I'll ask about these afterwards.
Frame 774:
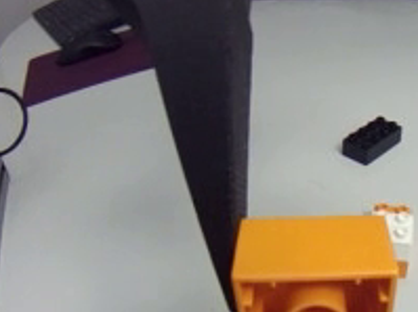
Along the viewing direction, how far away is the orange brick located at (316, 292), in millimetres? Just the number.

94

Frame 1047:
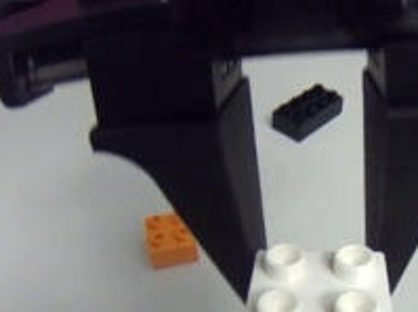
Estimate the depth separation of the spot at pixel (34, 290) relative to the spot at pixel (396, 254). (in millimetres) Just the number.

193

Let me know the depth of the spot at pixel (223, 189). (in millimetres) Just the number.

111

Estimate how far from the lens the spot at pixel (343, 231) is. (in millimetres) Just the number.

323

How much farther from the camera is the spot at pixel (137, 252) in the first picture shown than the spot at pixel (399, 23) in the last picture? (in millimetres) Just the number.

311

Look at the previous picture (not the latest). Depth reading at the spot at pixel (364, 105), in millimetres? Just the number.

558

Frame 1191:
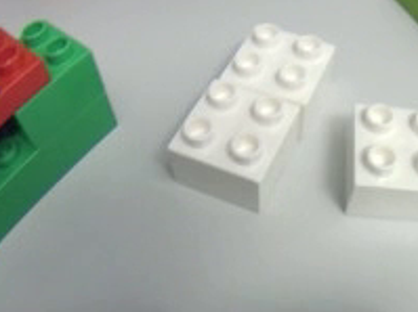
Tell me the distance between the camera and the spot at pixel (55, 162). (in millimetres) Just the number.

160

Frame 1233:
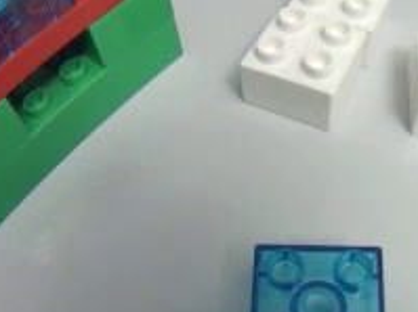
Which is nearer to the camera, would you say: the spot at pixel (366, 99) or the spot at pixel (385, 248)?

spot at pixel (385, 248)

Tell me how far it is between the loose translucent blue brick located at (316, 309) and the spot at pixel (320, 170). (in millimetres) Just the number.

53

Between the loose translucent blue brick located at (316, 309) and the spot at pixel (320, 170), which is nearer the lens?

loose translucent blue brick located at (316, 309)

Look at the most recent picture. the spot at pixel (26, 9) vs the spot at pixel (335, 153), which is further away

spot at pixel (335, 153)

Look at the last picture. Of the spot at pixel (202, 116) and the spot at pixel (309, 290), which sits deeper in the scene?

spot at pixel (202, 116)

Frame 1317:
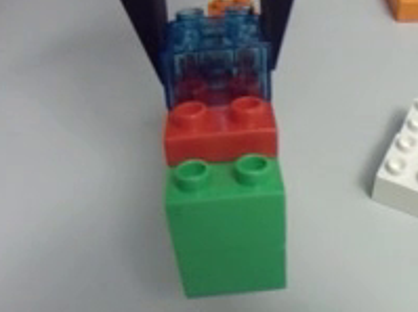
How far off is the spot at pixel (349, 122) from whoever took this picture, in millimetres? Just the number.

259

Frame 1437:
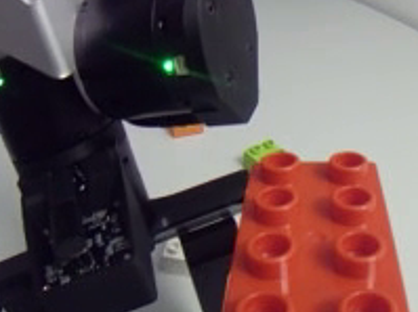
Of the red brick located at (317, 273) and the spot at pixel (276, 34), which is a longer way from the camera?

spot at pixel (276, 34)

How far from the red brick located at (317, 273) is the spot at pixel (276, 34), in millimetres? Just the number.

644

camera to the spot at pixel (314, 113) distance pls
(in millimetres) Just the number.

522

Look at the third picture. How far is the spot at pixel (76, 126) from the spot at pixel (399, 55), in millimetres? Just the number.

131

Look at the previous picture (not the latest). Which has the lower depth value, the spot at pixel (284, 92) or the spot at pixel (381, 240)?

spot at pixel (381, 240)

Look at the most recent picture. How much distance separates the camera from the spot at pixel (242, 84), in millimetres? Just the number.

186

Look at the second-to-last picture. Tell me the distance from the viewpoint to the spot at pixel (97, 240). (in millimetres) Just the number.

234

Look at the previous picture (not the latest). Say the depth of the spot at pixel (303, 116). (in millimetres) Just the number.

267

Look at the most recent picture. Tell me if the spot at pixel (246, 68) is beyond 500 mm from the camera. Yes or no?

No.

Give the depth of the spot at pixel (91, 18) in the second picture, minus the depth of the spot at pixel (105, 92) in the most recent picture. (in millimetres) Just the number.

-65

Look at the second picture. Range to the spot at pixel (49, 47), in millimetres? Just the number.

122

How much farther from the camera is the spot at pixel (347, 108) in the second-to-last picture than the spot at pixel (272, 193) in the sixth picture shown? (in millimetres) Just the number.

166

